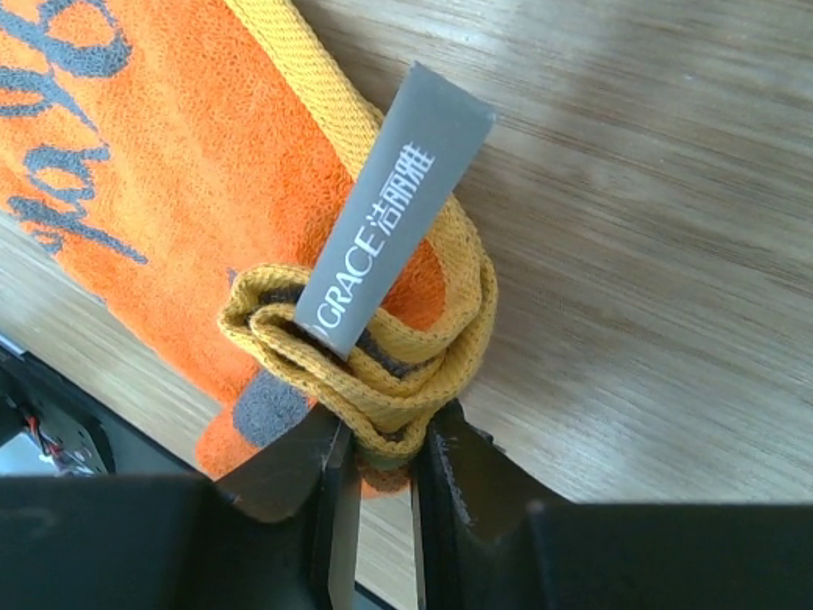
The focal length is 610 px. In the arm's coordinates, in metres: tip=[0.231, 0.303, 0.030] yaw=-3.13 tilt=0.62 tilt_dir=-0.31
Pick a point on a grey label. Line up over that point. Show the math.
Grey label: pixel (435, 129)
Spot straight below the gripper: (424, 343)
Offset right in the picture ≈ 0.018 m
Offset up in the picture ≈ 0.074 m
Picture right, in the arm's axes = (cos(yaw), sin(yaw)) = (cos(-3.13), sin(-3.13)) = (-1.000, -0.012)
Picture up, in the arm's axes = (-sin(yaw), cos(yaw)) = (0.012, -1.000)
Move = offset right × picture right + offset up × picture up = 0.018 × (-1.000, -0.012) + 0.074 × (0.012, -1.000) = (-0.017, -0.074) m
New position = tip + move = (0.231, 0.303) + (-0.017, -0.074) = (0.214, 0.229) m
Distance to move = √((-0.017)² + (-0.074)²) = 0.076 m
Already lined up (within 0.02 m)? 0.076 ≥ 0.02, so no
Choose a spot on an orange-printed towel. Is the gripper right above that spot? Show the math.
Orange-printed towel: pixel (143, 102)
Spot straight below the gripper: (424, 343)
Offset right in the picture ≈ -0.071 m
Offset up in the picture ≈ 0.054 m
Picture right, in the arm's axes = (cos(yaw), sin(yaw)) = (cos(-3.13), sin(-3.13)) = (-1.000, -0.012)
Picture up, in the arm's axes = (-sin(yaw), cos(yaw)) = (0.012, -1.000)
Move = offset right × picture right + offset up × picture up = -0.071 × (-1.000, -0.012) + 0.054 × (0.012, -1.000) = (0.072, -0.053) m
New position = tip + move = (0.231, 0.303) + (0.072, -0.053) = (0.303, 0.250) m
Distance to move = √(0.072² + (-0.053)²) = 0.089 m
Lined up (within 0.02 m)? 0.089 ≥ 0.02, so no
